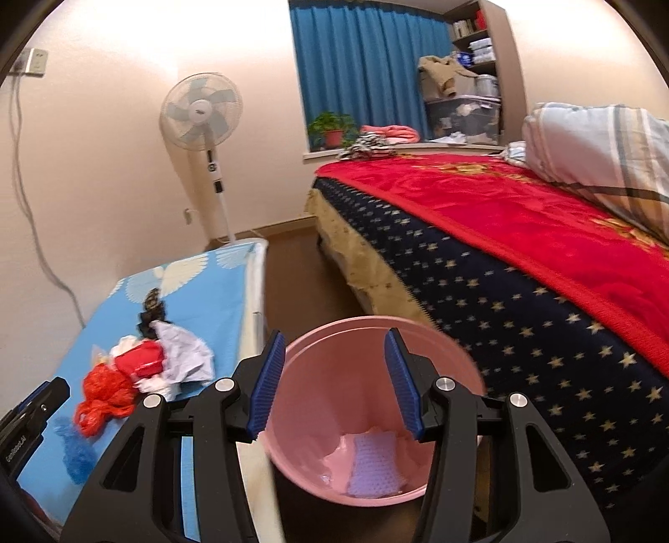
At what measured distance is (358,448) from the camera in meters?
0.402

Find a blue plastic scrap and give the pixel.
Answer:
[75,451]

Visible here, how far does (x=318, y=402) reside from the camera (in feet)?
1.186

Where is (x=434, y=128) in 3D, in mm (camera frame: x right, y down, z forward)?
(987, -1440, 2106)

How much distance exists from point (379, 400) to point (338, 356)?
132 mm

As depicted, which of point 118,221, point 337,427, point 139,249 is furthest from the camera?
point 139,249

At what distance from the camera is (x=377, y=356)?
1.186ft

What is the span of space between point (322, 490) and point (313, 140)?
192.0 centimetres

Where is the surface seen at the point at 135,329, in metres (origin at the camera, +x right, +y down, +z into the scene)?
(-0.385, 0.106, 0.380)

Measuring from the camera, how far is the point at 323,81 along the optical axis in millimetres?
1790

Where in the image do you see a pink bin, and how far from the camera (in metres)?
(376, 414), 0.422 metres

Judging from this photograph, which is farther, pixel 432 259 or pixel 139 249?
pixel 139 249

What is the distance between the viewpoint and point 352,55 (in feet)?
5.577

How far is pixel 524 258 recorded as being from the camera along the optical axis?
18.7 centimetres

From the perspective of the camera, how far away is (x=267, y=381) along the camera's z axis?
0.085 m

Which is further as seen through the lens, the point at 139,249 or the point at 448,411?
the point at 139,249

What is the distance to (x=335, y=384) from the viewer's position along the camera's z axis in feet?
1.221

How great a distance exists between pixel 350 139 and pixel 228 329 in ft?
6.063

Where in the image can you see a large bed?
(523, 251)

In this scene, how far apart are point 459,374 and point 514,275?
0.469ft
